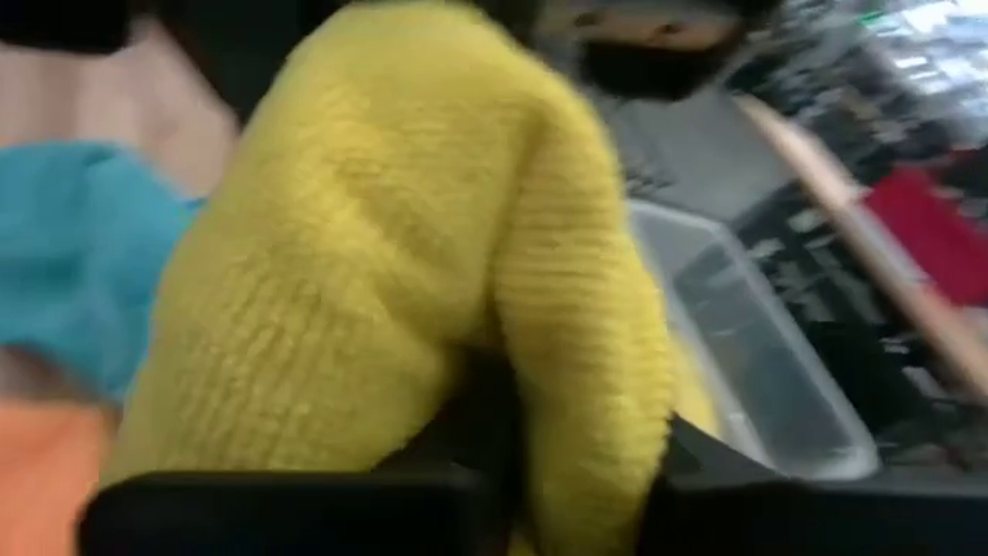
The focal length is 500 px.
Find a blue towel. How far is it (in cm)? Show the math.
Pixel: (94, 215)
Opposite edges: (37, 353), (110, 146)
Apparent span = sqrt((110 - 37)**2 + (353 - 146)**2) = 219 px
Actual span ~ 11.8 cm
Distance = focal length * actual span / apparent span = 500 * 11.8 / 219 = 26.9 cm
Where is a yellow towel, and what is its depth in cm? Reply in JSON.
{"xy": [406, 237], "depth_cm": 6.9}
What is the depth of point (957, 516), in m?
0.04
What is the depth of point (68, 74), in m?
0.36
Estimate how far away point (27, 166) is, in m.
0.27
